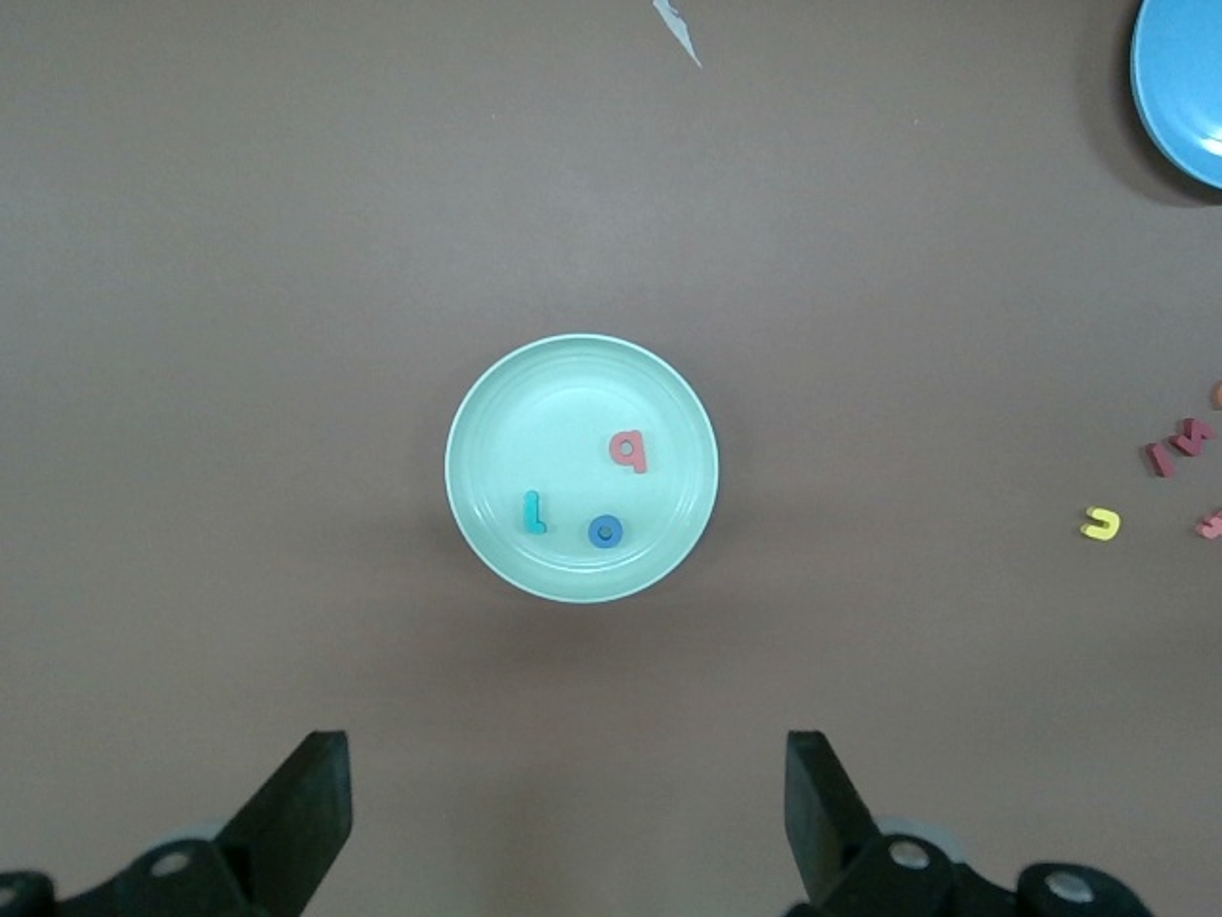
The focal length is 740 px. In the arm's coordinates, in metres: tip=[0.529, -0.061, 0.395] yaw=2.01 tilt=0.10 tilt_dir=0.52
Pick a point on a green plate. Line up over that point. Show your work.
Green plate: pixel (583, 444)
Going straight down, the gripper lands at: (598, 451)
Error right in the image: about -0.012 m
Error up in the image: about 0.006 m
Image right, in the arm's axes = (cos(yaw), sin(yaw)) = (cos(2.01), sin(2.01)) = (-0.425, 0.905)
Image up, in the arm's axes = (-sin(yaw), cos(yaw)) = (-0.905, -0.425)
Move = error right * image right + error up * image up = -0.012 * (-0.425, 0.905) + 0.006 * (-0.905, -0.425) = (0.000, -0.013) m
Target = tip + move = (0.529, -0.061) + (0.000, -0.013) = (0.529, -0.074) m
Length of the move = sqrt(0.000^2 + (-0.013)^2) = 0.013 m
Lined up to begin with (within 0.02 m)? 0.013 < 0.02, so yes
